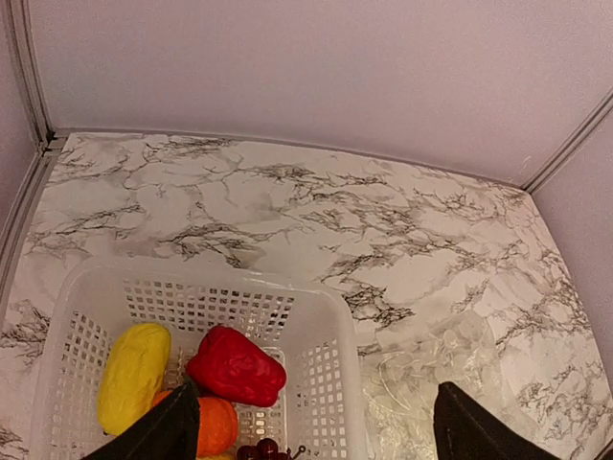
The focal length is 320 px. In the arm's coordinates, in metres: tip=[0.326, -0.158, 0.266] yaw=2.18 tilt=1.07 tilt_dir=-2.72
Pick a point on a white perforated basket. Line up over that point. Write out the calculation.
White perforated basket: pixel (301, 321)
Where the gripper would land: (239, 423)
Offset right in the image ≈ 0.050 m
Offset up in the image ≈ 0.104 m
Image right, in the arm's axes = (cos(yaw), sin(yaw)) = (cos(2.18), sin(2.18)) = (-0.572, 0.820)
Image up, in the arm's axes = (-sin(yaw), cos(yaw)) = (-0.820, -0.572)
Move = offset right * image right + offset up * image up = 0.050 * (-0.572, 0.820) + 0.104 * (-0.820, -0.572) = (-0.114, -0.018) m
New position = tip + move = (0.326, -0.158) + (-0.114, -0.018) = (0.212, -0.176) m
Length of the move = sqrt((-0.114)^2 + (-0.018)^2) = 0.115 m
Lined up already (within 0.02 m)? 0.115 >= 0.02, so no
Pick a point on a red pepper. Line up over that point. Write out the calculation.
Red pepper: pixel (231, 366)
Where the gripper would land: (239, 423)
Offset right in the image ≈ -0.016 m
Offset up in the image ≈ 0.049 m
Image right, in the arm's axes = (cos(yaw), sin(yaw)) = (cos(2.18), sin(2.18)) = (-0.572, 0.820)
Image up, in the arm's axes = (-sin(yaw), cos(yaw)) = (-0.820, -0.572)
Move = offset right * image right + offset up * image up = -0.016 * (-0.572, 0.820) + 0.049 * (-0.820, -0.572) = (-0.031, -0.041) m
New position = tip + move = (0.326, -0.158) + (-0.031, -0.041) = (0.295, -0.199) m
Length of the move = sqrt((-0.031)^2 + (-0.041)^2) = 0.051 m
Lined up already (within 0.02 m)? 0.051 >= 0.02, so no
